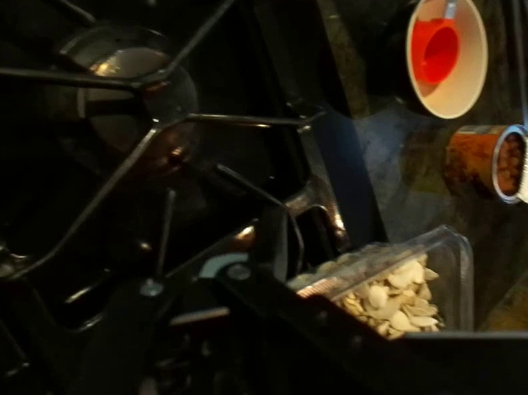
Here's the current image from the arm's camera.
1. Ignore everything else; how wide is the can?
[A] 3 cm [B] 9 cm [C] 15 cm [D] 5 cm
[B] 9 cm
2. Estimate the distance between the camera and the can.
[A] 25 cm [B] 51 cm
[B] 51 cm
